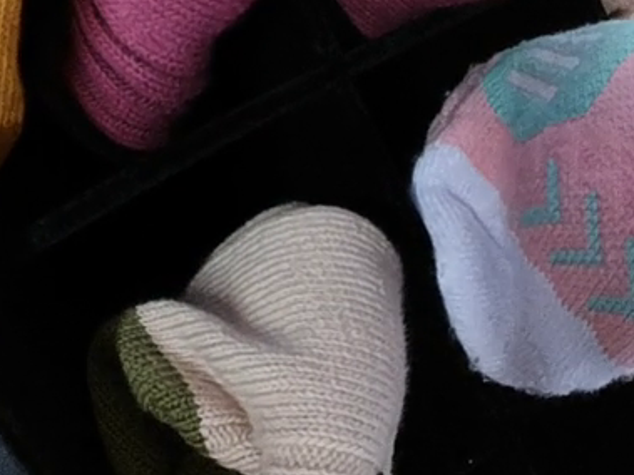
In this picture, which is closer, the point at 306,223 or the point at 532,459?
the point at 306,223

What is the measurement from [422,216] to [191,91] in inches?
2.05

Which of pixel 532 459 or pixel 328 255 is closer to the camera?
pixel 328 255

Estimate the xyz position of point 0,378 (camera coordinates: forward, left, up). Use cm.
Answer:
(7.1, 4.4, -2.1)

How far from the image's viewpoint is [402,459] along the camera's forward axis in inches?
4.57

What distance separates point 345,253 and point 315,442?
33mm

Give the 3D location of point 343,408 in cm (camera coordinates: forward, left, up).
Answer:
(8.1, -0.4, -2.5)

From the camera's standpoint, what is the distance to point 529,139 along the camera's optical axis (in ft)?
0.32

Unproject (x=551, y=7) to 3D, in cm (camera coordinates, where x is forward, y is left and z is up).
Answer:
(12.8, -6.0, 5.7)

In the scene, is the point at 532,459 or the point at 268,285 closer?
the point at 268,285

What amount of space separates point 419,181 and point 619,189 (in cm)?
4.5

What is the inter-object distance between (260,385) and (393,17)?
78 millimetres

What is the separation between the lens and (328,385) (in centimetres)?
8.2

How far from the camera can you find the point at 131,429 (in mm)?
91

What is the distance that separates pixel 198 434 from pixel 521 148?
7.4 cm

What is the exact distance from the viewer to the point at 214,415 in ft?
0.29

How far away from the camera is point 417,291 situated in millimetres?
118

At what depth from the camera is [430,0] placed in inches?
4.14

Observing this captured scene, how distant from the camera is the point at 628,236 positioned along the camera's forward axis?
7.9 centimetres

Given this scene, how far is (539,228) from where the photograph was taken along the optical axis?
9.2 cm

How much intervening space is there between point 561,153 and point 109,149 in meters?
0.09
